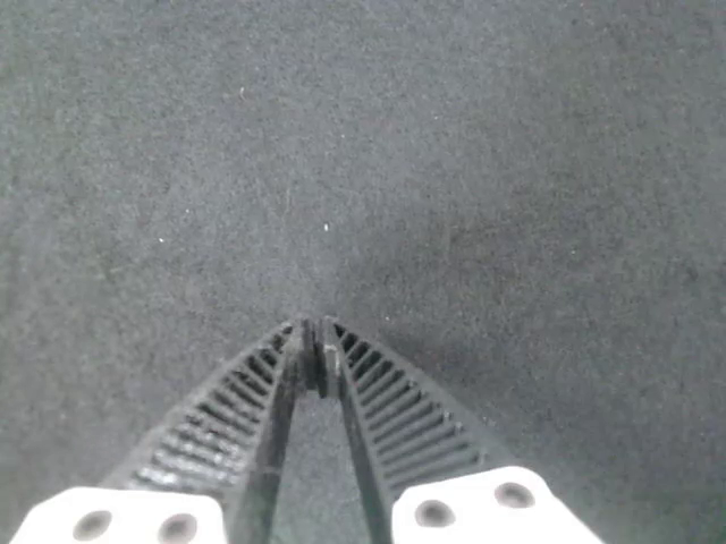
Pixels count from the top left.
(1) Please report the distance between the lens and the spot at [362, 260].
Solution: Maybe 5.9 in.
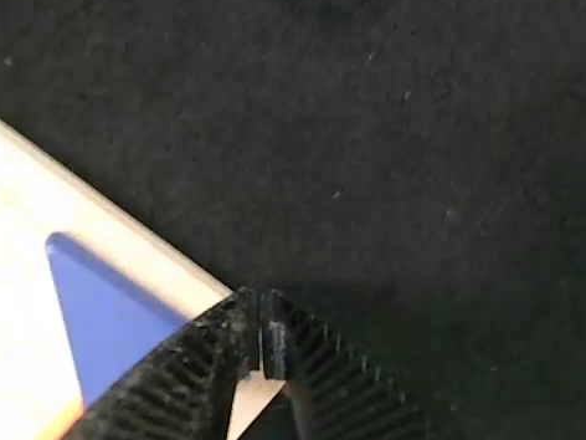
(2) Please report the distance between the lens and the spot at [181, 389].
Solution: Maybe 3.8 in.
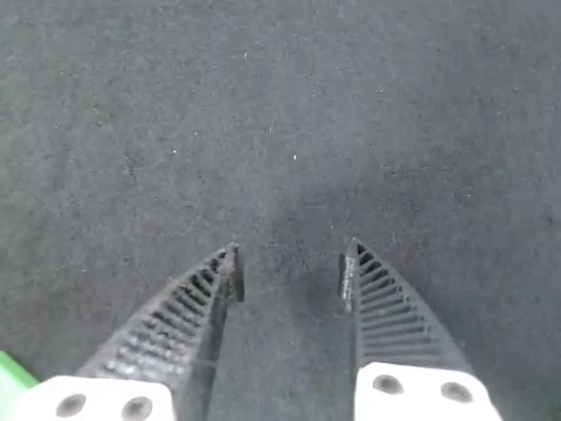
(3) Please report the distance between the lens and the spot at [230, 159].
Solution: Maybe 6.4 in.
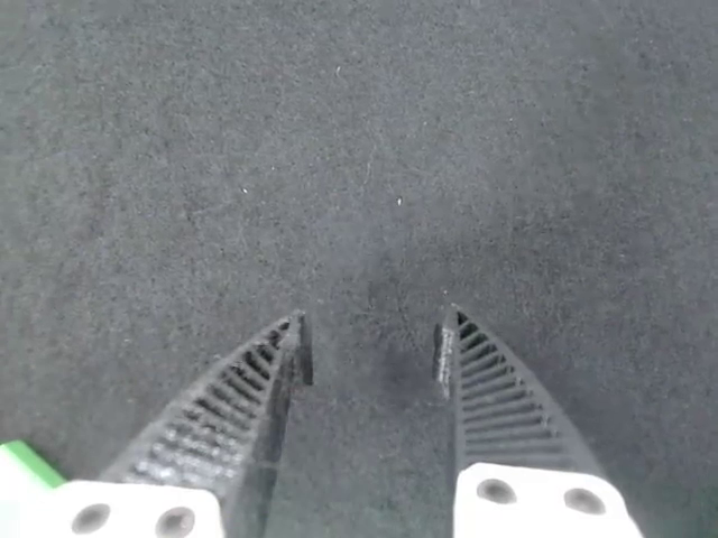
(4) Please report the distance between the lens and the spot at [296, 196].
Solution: Maybe 6.4 in.
